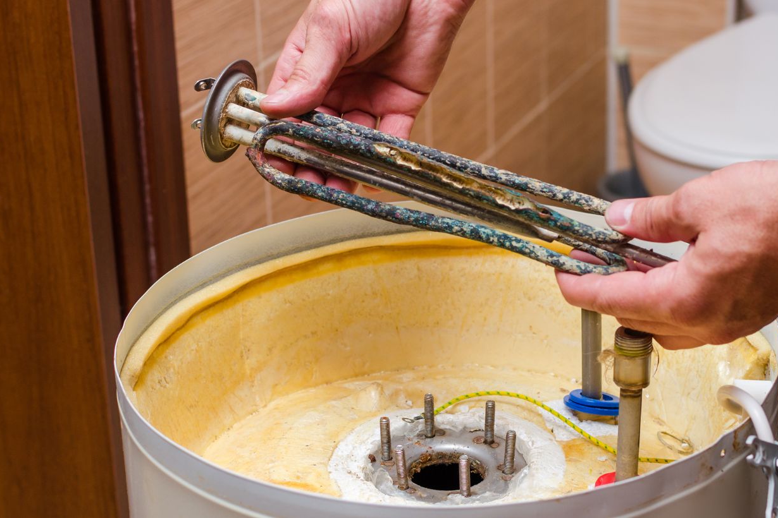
Operator: How far from the camera would you say the spot at column 69, row 251 is in cm?
Robot: Looks like 118.1 cm.
Operator: How far from the camera would you say the yellow electrical wire is in cm?
Robot: Looks like 104.9 cm.
Operator: How far from the camera would you say the spot at column 65, row 202 is in cm?
Robot: Looks like 116.5 cm.
Operator: How far from the camera would you say the brass pipe fitting seen at column 629, row 394 is in cm?
Robot: Looks like 91.3 cm.
